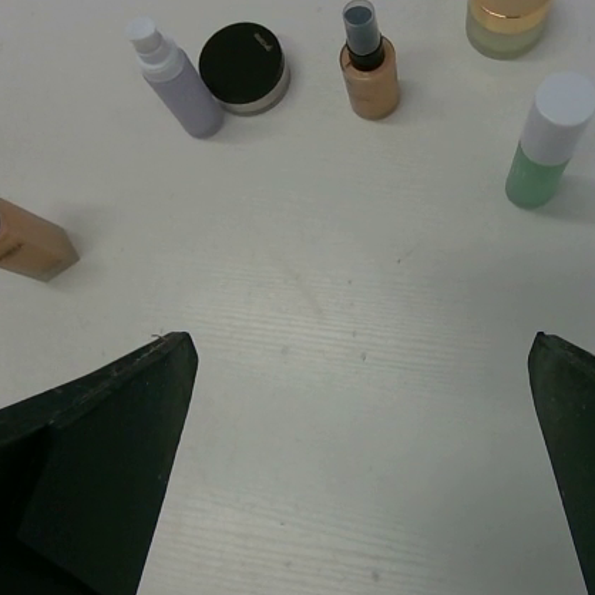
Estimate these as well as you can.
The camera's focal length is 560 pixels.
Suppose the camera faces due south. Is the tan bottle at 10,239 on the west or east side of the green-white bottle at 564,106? East.
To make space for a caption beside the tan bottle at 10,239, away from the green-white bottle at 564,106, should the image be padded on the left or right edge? Left.
